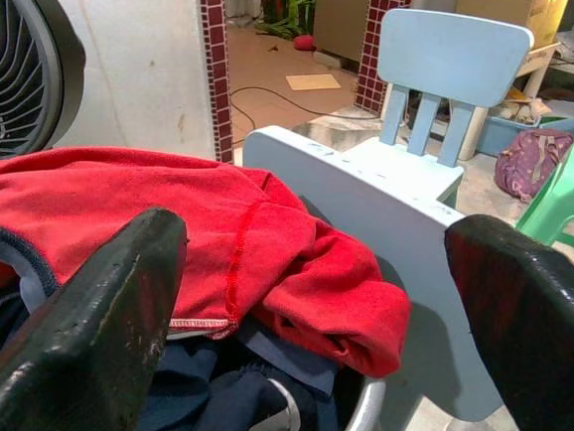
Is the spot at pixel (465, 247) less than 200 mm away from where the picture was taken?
yes

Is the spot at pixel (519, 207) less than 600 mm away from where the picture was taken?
no

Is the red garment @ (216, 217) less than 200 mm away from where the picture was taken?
no

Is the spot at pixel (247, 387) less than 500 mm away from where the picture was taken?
yes

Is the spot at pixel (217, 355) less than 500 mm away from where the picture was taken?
yes

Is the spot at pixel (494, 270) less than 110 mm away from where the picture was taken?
yes

